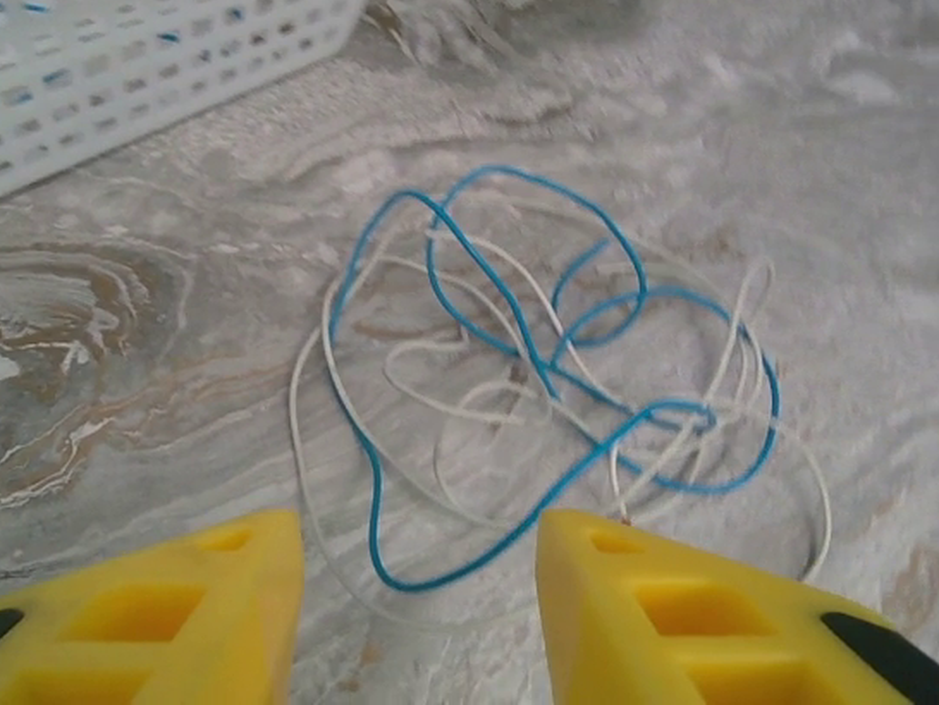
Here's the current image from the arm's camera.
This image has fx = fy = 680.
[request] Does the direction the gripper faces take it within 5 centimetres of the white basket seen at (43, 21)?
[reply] nope
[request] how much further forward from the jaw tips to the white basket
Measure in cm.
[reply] 9.0
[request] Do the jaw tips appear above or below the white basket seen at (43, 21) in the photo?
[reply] below
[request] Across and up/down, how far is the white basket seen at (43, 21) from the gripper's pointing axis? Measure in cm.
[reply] left: 8.4 and up: 6.2
